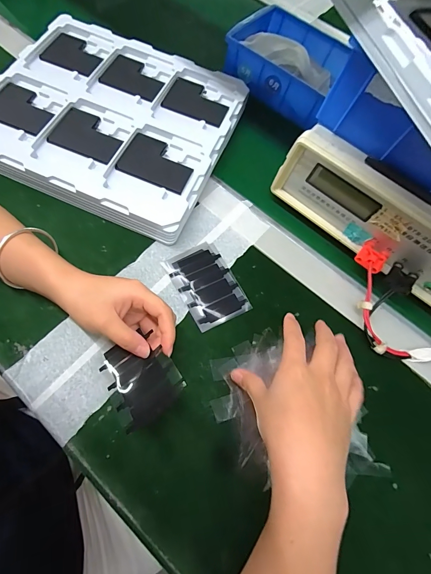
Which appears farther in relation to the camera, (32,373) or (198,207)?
(198,207)

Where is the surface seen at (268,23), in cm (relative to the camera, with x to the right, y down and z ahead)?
(7.9, -42.6, 48.2)

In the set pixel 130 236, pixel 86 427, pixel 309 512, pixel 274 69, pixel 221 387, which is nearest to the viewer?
pixel 309 512

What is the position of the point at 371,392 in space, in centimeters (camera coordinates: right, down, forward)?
(15.7, 10.8, 35.8)

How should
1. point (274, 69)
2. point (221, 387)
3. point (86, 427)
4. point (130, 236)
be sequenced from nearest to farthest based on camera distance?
point (86, 427) < point (221, 387) < point (130, 236) < point (274, 69)

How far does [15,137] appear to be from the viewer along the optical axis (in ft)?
1.129

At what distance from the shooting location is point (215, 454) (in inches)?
11.89

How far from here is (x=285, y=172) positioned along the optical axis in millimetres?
378

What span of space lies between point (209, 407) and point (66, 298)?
0.576 feet

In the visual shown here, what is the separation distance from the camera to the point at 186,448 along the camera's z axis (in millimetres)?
299

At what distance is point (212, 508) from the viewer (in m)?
0.287

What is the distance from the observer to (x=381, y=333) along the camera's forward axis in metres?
0.372

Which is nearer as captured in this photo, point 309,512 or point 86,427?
point 309,512

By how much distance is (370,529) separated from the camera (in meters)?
0.311

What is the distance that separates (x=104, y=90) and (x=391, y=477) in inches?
22.19

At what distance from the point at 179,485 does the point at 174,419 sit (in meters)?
0.054

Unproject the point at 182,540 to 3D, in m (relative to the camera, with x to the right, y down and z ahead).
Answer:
(-0.033, 0.215, 0.274)

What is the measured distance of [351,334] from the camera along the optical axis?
14.77 inches

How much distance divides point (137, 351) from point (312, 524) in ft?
0.559

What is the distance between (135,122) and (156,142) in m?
0.038

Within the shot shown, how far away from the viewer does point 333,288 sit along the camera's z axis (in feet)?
1.296

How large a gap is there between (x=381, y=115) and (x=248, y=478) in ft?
1.191
